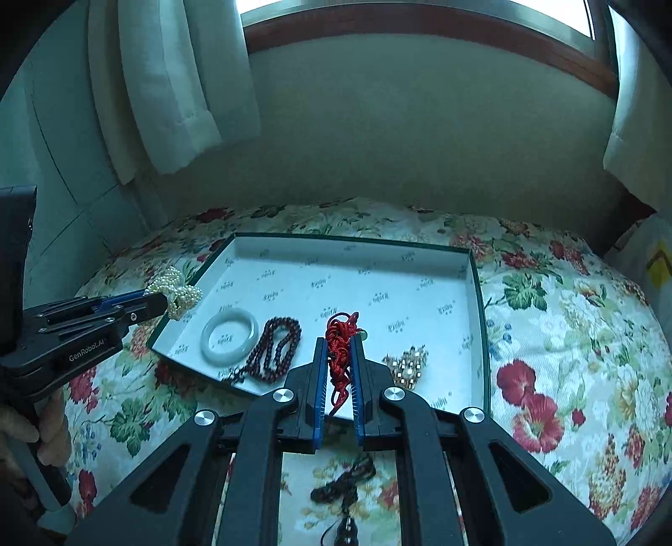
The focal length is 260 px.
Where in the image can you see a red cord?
[342, 349]

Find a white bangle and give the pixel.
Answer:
[228, 334]

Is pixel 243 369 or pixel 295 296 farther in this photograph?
pixel 295 296

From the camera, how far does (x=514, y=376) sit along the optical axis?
0.626ft

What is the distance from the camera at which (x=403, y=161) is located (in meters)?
0.46

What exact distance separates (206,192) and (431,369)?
0.63 m

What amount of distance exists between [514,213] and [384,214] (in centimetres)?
31.1

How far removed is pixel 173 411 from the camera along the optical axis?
19.6cm

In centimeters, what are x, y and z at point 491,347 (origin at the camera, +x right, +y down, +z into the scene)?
(15.2, 6.6, 21.8)

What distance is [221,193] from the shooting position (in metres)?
0.56

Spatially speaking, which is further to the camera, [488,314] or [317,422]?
[488,314]

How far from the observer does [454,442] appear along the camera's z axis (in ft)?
0.20

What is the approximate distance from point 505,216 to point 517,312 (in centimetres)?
32.4

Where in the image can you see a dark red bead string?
(274, 349)

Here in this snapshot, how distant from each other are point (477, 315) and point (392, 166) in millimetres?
359

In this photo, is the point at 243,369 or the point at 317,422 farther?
the point at 243,369

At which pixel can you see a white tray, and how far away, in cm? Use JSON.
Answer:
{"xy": [336, 240], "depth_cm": 32.0}

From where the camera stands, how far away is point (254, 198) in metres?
0.56

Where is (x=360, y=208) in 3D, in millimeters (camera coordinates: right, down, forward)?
(39, -128, 442)

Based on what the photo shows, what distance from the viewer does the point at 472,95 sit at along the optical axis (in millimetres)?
333

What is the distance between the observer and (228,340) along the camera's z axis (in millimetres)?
256

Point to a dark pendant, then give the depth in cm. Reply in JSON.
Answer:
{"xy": [344, 483], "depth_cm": 14.3}
